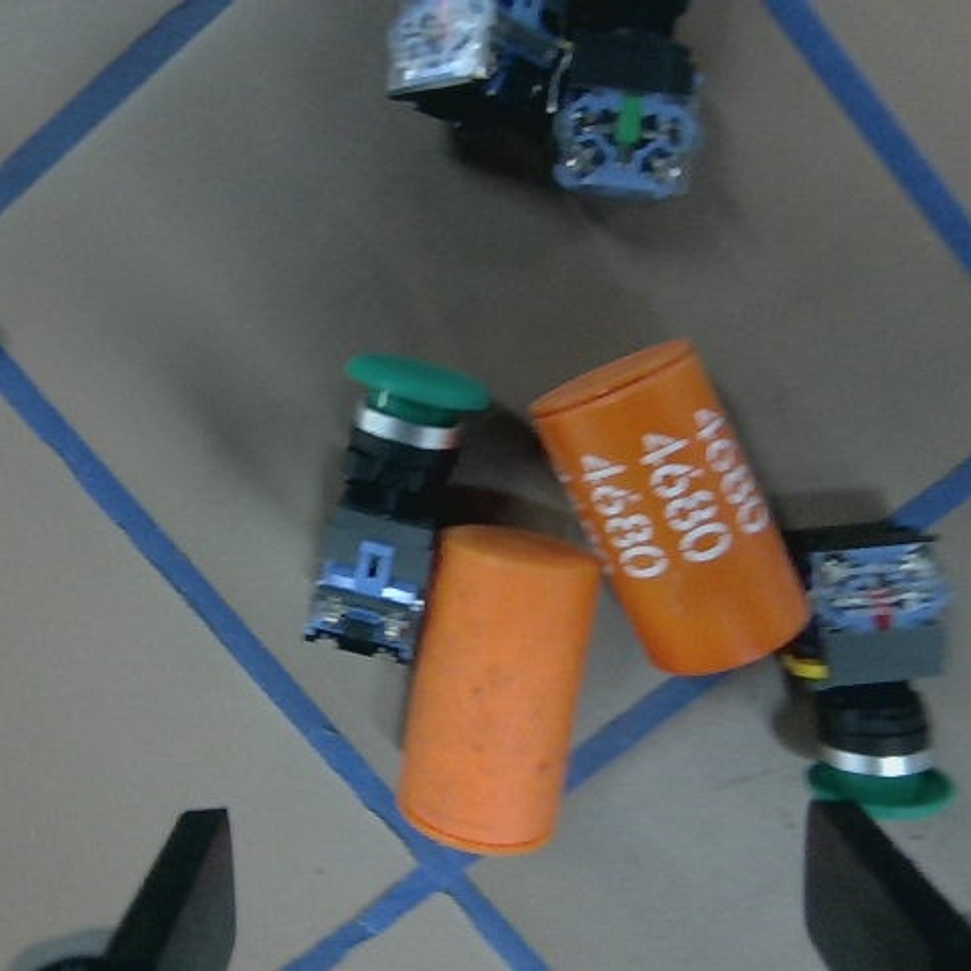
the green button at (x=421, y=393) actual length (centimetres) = 3.6
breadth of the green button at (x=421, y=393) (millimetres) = 15
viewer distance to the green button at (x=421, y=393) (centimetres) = 23.2
